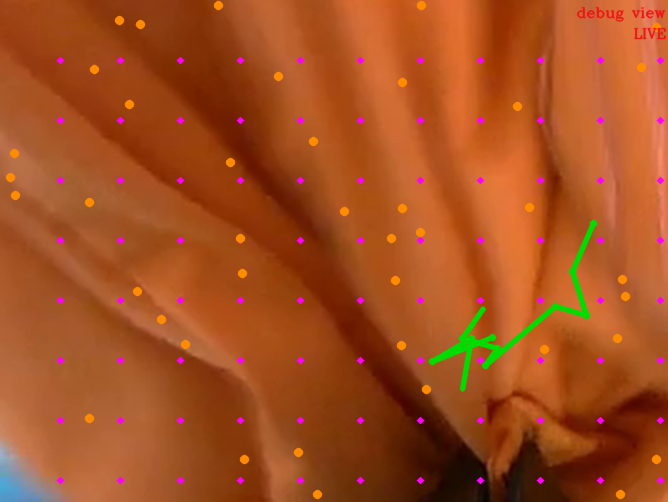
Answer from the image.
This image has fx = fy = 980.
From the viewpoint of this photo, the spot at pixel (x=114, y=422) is 14.1 centimeters away.
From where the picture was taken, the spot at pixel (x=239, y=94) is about 12.6 centimeters away.
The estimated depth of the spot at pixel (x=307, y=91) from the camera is 12.2 centimeters.
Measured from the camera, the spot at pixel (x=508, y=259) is 12.4 centimeters away.
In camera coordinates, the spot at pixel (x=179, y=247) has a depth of 12.8 centimeters.
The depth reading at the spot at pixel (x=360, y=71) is 12.0 centimeters.
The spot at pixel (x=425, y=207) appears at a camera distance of 12.2 centimeters.
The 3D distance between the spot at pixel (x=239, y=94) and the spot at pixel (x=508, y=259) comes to 3.9 centimeters.
